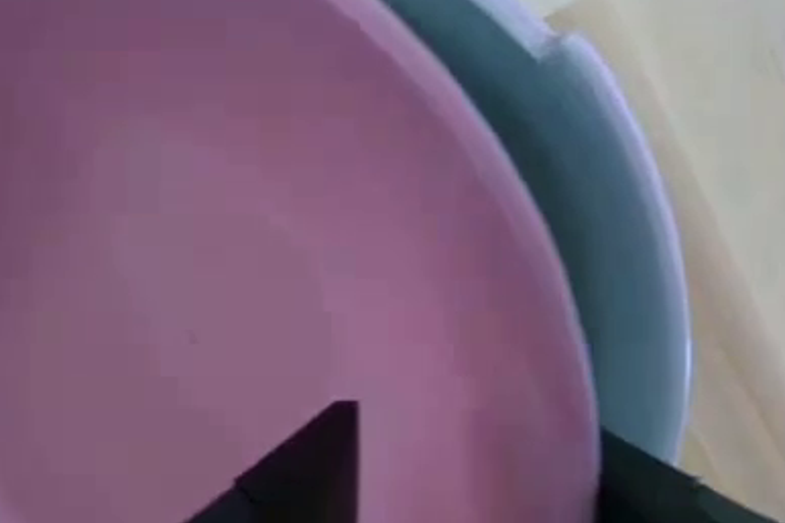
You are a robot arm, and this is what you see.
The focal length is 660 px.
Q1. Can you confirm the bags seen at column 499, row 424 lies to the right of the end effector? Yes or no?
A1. can't see any bags

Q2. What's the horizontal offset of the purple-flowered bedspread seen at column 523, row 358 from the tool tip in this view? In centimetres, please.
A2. not in the image

